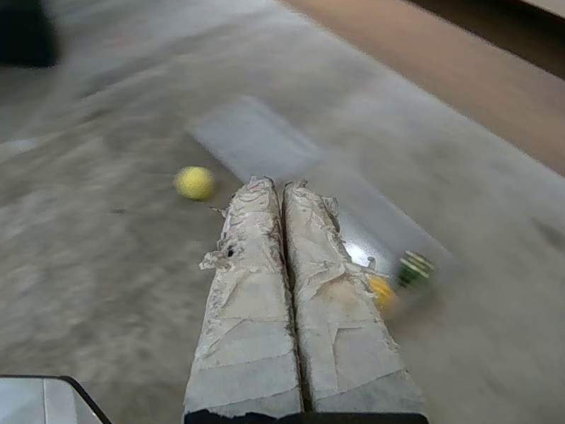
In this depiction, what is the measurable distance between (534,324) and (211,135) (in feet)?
2.43

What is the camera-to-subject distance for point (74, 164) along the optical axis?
1.00 meters

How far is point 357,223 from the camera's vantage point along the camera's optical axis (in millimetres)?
912

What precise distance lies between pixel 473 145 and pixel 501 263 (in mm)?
313

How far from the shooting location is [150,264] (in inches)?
33.12

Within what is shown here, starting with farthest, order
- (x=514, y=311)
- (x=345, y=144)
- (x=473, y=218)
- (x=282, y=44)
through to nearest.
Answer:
(x=282, y=44) > (x=345, y=144) > (x=473, y=218) > (x=514, y=311)

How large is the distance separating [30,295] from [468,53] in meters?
1.23

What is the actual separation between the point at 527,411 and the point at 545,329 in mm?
149

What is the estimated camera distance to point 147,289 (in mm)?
809

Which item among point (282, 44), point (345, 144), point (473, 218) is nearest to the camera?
point (473, 218)

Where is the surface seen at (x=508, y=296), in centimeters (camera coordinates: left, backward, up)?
(-39.2, -82.5, -14.8)

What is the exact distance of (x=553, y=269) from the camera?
864 millimetres

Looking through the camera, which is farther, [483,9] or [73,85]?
[483,9]

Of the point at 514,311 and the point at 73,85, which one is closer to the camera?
the point at 514,311

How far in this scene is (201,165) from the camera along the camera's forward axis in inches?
39.43

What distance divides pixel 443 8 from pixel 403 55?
0.912 feet

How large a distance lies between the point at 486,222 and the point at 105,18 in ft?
4.03

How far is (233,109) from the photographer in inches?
44.07

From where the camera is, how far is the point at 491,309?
0.81 meters

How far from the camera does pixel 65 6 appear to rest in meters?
1.43

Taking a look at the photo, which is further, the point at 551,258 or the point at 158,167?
the point at 158,167

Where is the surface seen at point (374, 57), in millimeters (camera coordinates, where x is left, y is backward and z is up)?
(-248, -1278, 420)

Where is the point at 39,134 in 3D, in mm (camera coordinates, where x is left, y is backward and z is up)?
(589, -1061, 189)
